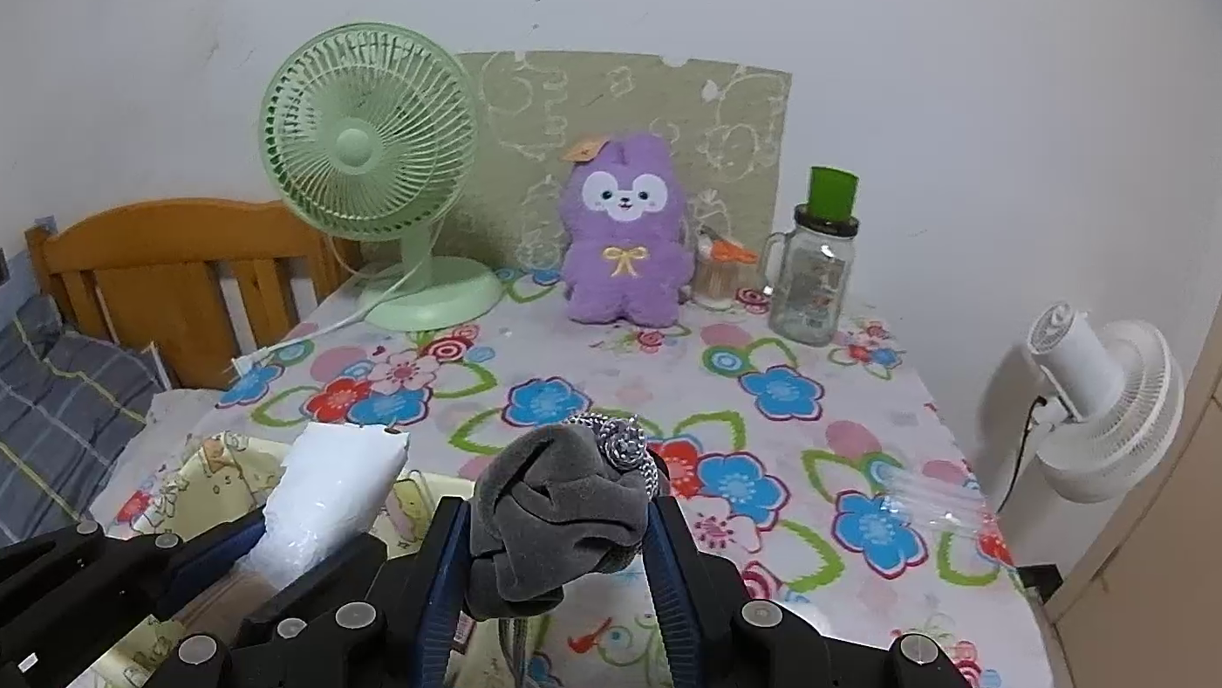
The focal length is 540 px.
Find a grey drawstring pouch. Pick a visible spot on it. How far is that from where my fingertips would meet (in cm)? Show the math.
Where the fingertips would meet: at (560, 524), depth ≈ 12.9 cm
Grey drawstring pouch: at (553, 517), depth ≈ 10.3 cm
Forward = object depth - fingertip depth = 10.3 - 12.9 = -2.6 cm
Right of the fingertips ≈ -0.2 cm
Down from the fingertips ≈ -0.9 cm
Straight-line distance = √(forward² + right² + down²) = √((-2.6)² + (-0.2)² + (-0.9)²) = 2.8 cm
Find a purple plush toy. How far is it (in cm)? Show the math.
Location: (626, 264)
Edge pixels: (568, 232), (679, 229)
Size in the image = √((679 - 568)² + (232 - 229)²) = 111 px
Physical size ≈ 11.9 cm
Distance = focal length · physical size / size in the image = 540 · 11.9 / 111 = 57.9 cm
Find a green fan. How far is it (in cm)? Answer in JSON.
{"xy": [369, 122], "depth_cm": 40.4}
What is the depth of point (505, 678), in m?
0.195
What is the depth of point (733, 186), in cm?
60.1
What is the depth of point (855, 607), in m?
0.276
